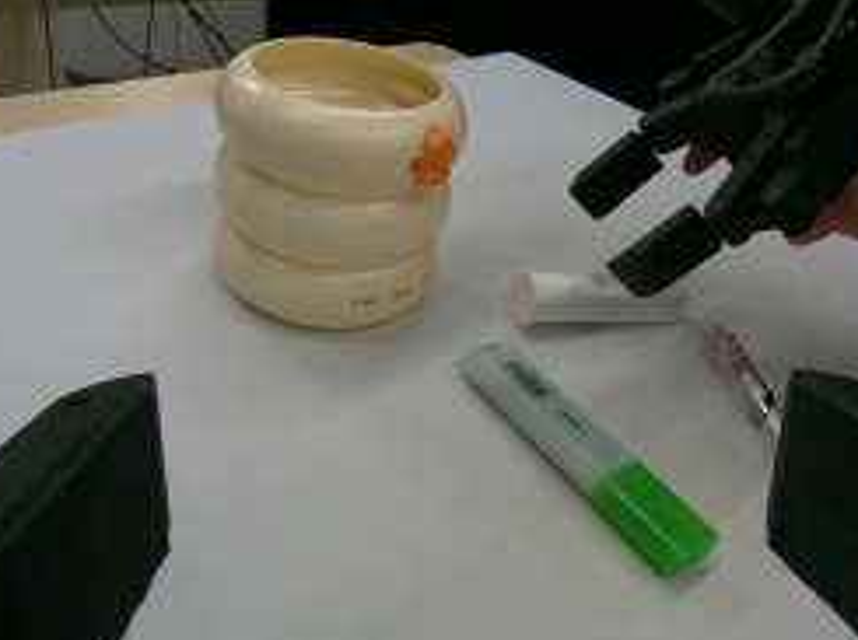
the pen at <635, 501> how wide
Probably around 2.2 cm.

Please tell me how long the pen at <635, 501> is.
About 11.6 cm.

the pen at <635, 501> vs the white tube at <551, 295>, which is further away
Looks like the white tube.

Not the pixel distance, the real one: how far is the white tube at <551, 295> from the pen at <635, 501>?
The distance is about 11.7 cm.

